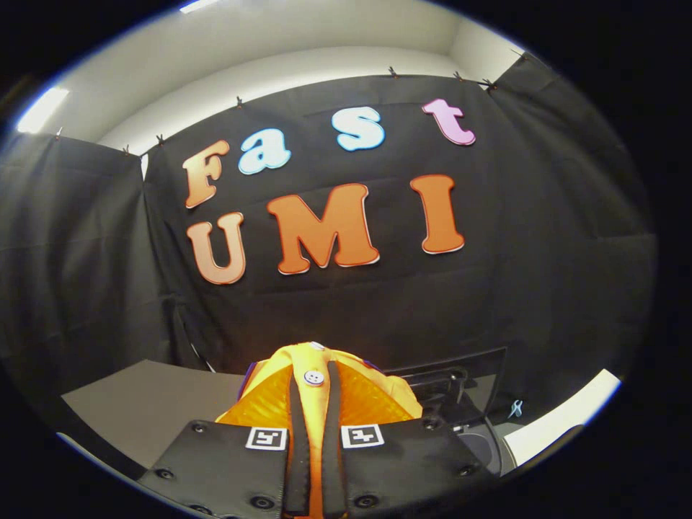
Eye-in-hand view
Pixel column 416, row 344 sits 810 millimeters from the camera.
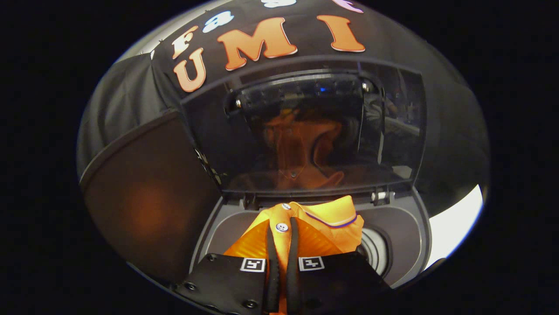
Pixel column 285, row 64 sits 510 millimeters from the camera.
